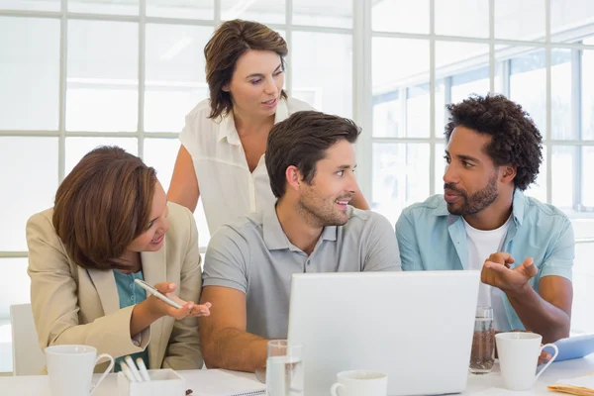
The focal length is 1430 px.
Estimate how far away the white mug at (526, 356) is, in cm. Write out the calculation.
Edge pixels: (497, 353), (558, 353)
True span parallel to the image plane ≈ 11.1 cm
Span in the image = 558 - 497 = 61 px
Distance from the camera = focal length · true span / span in the image = 1430 · 11.1 / 61 = 260.2 cm
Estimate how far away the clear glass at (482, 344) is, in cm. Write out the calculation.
Edge pixels: (487, 306), (481, 374)
True span parallel to the image plane ≈ 12.9 cm
Span in the image = √((487 - 481)² + (374 - 306)²) = 68 px
Distance from the camera = focal length · true span / span in the image = 1430 · 12.9 / 68 = 271.3 cm
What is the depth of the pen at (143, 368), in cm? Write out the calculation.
Edge pixels: (137, 358), (148, 381)
True span parallel to the image plane ≈ 4.3 cm
Span in the image = √((148 - 137)² + (381 - 358)²) = 25 px
Distance from the camera = focal length · true span / span in the image = 1430 · 4.3 / 25 = 246.0 cm
